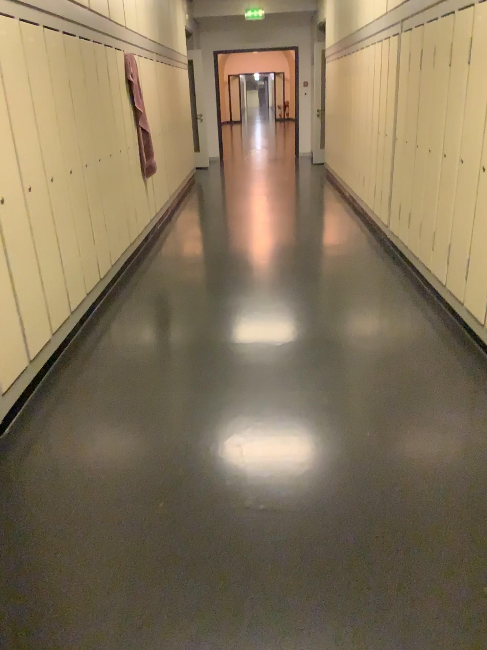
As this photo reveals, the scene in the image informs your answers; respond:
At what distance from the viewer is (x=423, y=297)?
380 cm

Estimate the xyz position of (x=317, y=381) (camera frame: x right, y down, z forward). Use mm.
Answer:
(383, 323, 2775)

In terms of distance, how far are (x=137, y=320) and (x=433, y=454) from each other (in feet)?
7.00

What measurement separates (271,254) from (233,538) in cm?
337

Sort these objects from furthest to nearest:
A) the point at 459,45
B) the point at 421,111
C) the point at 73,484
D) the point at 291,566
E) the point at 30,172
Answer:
the point at 421,111 > the point at 459,45 > the point at 30,172 > the point at 73,484 > the point at 291,566

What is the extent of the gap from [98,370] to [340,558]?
174cm

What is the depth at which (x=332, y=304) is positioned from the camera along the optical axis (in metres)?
3.72

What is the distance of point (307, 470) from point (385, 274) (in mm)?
2503

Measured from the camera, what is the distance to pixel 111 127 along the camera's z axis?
4.45 meters

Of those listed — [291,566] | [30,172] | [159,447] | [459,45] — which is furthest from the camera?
[459,45]

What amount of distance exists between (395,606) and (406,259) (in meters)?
3.31

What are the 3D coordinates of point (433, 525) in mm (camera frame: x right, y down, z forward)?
(645, 699, 1823)

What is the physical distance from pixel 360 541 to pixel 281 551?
0.86 ft

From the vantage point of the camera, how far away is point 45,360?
9.92 ft

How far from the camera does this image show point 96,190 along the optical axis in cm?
391

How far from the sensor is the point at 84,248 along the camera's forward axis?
3.57m

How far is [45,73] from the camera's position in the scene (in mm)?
2965

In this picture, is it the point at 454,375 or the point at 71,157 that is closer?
the point at 454,375

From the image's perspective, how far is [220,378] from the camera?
2844 millimetres

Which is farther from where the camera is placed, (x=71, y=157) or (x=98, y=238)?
(x=98, y=238)

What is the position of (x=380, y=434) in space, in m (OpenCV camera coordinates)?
(0.59, 0.50, 2.33)

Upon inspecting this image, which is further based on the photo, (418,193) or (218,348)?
(418,193)

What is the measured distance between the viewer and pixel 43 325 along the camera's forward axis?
283 cm
